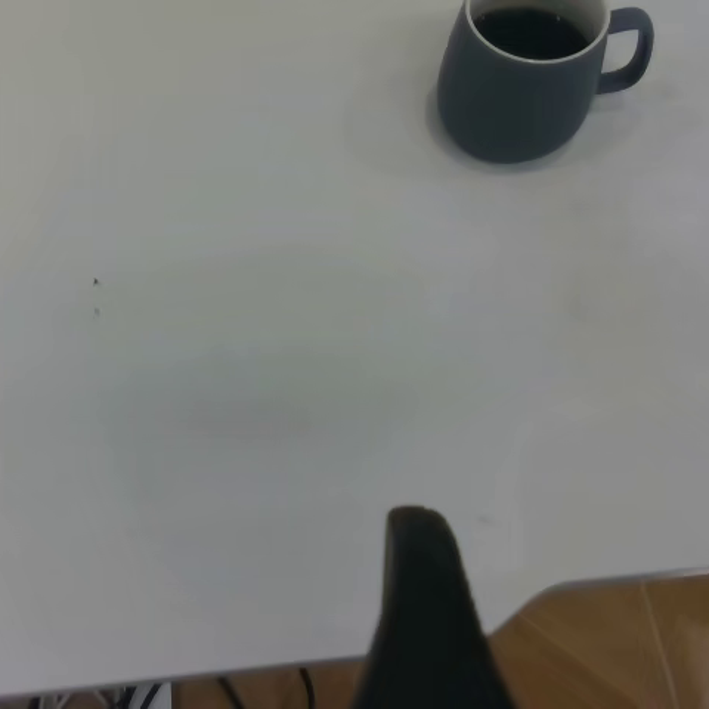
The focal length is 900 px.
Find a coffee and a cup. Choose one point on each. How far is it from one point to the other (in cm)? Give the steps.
Coffee: pixel (526, 33), depth ≈ 55.9 cm
Cup: pixel (522, 77), depth ≈ 50.8 cm
Difference in the image plane ≈ 4.6 cm
Depth difference = 55.9 - 50.8 = 5.1 cm
Total distance = √(difference in the image plane² + depth difference²) = √(4.6² + 5.1²) = 6.9 cm
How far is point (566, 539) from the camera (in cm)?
47.9
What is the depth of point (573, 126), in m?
0.558
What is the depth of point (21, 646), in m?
0.476
